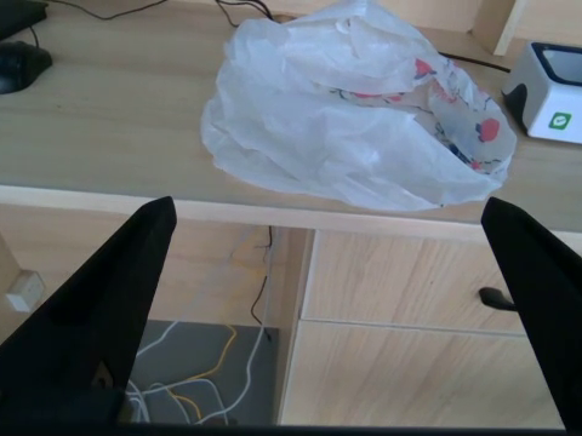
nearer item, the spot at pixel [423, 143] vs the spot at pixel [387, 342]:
spot at pixel [423, 143]
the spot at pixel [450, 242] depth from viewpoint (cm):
34
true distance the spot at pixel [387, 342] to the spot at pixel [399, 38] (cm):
35
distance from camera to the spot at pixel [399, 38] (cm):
47
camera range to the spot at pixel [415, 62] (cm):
46
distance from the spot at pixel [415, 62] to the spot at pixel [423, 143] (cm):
26
